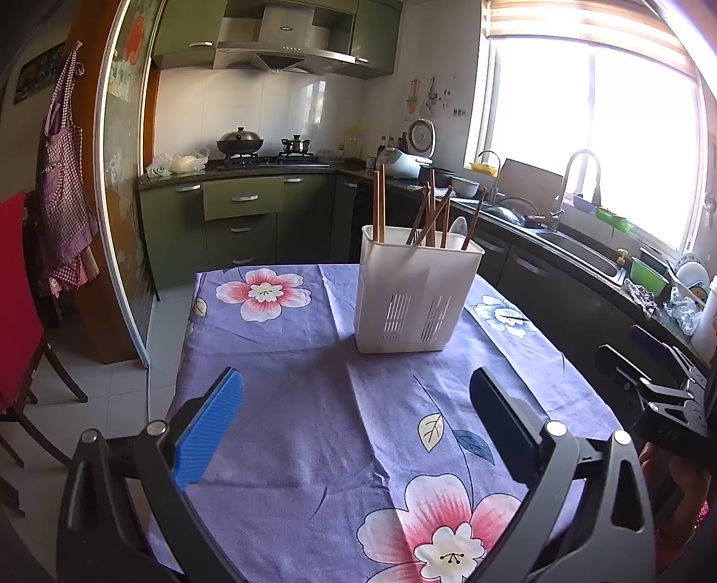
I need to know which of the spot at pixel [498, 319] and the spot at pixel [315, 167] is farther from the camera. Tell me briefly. The spot at pixel [315, 167].
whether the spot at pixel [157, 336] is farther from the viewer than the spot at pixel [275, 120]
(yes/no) no
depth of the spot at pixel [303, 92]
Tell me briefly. It's 1.75 meters away.
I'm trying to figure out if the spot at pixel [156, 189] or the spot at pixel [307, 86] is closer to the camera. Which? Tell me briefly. The spot at pixel [156, 189] is nearer.
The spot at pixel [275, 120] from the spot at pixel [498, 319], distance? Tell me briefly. Around 2.12 meters, point to point.
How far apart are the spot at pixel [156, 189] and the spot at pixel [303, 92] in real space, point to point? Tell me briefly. I'd say 1.38 meters.
